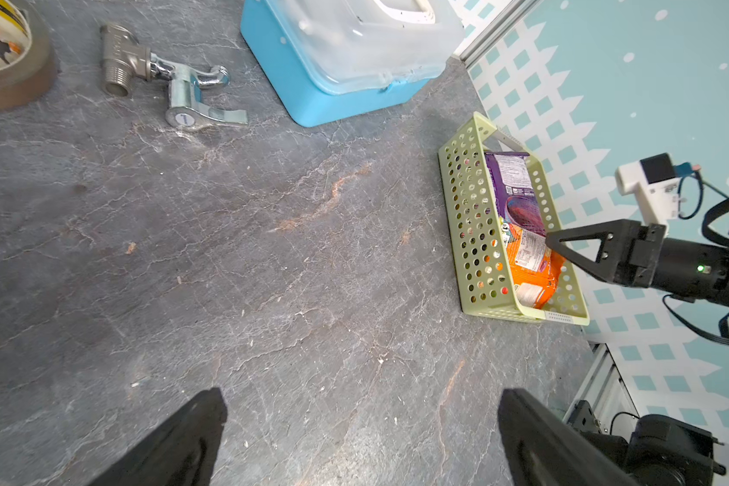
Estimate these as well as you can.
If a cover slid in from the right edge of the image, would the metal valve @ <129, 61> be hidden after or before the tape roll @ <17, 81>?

before

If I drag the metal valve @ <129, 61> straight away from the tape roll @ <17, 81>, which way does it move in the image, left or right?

right

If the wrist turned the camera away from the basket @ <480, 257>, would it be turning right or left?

left

